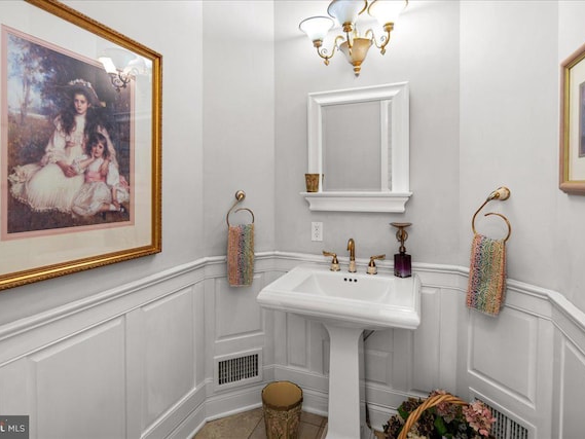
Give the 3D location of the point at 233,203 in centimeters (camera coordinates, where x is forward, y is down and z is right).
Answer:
(209, -10, -35)

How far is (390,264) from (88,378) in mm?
1510

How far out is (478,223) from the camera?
1740mm

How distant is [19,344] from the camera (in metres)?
1.09

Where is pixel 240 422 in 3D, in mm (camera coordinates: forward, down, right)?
(2068, 1190, -309)

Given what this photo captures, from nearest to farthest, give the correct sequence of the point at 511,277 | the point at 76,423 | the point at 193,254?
1. the point at 76,423
2. the point at 511,277
3. the point at 193,254

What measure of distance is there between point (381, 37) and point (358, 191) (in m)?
0.83

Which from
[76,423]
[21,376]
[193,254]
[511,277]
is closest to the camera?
[21,376]

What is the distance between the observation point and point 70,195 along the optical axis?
1235 mm

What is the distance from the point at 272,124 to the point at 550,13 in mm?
1401

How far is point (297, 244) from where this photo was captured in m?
2.19

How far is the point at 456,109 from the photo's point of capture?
1.82 meters

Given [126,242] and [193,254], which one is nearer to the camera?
[126,242]

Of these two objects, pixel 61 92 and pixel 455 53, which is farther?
pixel 455 53

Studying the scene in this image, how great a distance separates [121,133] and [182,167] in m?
0.42

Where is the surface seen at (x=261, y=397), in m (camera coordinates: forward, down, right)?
(2.03, 1.03, -0.18)

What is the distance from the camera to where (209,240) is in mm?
2037

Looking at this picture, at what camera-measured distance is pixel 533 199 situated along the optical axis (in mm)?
1498

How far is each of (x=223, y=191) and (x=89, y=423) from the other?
4.08 feet

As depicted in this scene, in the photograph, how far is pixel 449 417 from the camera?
5.31ft

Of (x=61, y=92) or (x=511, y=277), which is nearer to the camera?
(x=61, y=92)

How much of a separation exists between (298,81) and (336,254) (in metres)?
1.06

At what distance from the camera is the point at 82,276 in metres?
1.30
